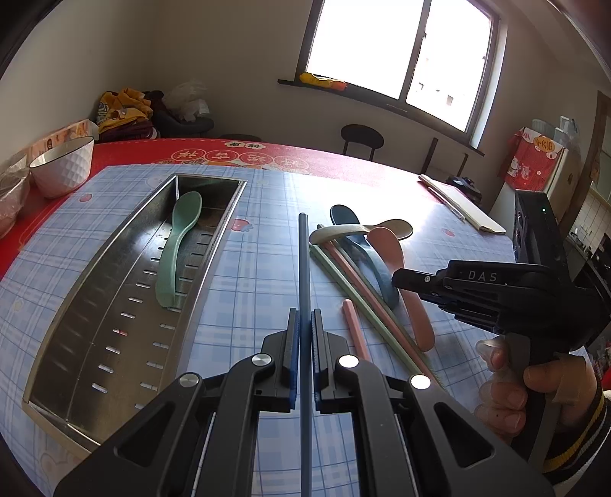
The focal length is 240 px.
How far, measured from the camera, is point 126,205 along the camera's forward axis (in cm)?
24.1

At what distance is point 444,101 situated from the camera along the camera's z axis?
1193mm

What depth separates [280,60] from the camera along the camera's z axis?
901 millimetres

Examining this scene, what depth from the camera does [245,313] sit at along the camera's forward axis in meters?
0.17

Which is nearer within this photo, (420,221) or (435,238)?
(435,238)

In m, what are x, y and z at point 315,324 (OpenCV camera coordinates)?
(0.005, 0.032, 0.105)

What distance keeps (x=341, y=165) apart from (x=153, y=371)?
0.52 metres

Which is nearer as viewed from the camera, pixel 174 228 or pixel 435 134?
pixel 174 228

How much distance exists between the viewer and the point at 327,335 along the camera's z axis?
0.10 m

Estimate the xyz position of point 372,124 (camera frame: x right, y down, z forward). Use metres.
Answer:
(0.402, -0.754, 1.176)

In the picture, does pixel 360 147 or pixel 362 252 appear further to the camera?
pixel 360 147

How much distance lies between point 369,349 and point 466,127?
6.462 feet

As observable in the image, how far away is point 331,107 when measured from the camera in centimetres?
109.7

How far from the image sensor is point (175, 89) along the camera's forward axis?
0.76 m

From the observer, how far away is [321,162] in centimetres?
49.8

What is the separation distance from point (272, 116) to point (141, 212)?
1.15 metres

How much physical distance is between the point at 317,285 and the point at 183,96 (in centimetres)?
107.5

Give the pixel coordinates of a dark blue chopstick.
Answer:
[304,268]
